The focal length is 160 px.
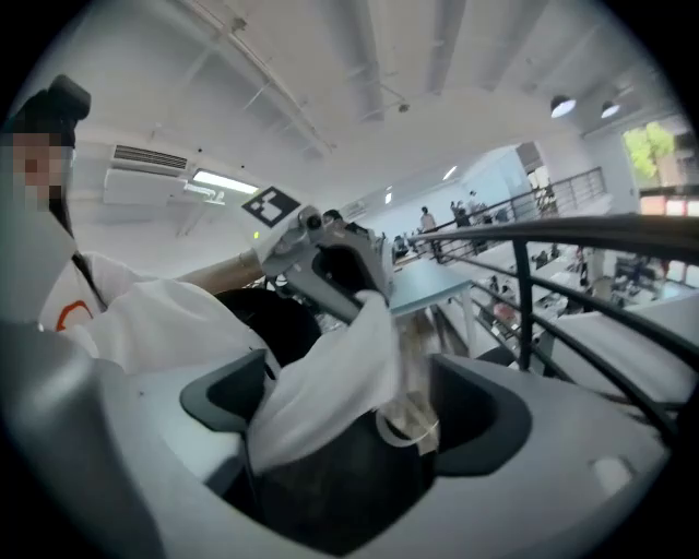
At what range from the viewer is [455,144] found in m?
2.64

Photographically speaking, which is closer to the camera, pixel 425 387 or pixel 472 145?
pixel 425 387

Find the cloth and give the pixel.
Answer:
(329, 382)

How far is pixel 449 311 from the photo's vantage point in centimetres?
182.1

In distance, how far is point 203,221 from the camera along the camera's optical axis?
3023 mm

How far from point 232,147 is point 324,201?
2.17 metres

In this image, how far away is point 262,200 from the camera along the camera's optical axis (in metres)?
0.17

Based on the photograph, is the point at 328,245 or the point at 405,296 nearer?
the point at 328,245

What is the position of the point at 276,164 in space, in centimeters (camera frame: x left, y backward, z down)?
(147.7, -294.6, -233.8)

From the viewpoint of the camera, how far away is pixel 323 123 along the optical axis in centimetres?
235.1

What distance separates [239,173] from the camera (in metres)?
2.46

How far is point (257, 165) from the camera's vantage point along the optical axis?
2.66m

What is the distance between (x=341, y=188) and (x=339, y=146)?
3.189 feet

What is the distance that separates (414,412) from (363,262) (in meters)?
1.36

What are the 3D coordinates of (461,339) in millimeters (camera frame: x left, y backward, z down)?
(-1125, -1376, 629)

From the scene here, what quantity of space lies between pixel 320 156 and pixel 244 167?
1.70 m

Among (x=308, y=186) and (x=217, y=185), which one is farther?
(x=308, y=186)

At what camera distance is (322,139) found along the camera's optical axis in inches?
105.68
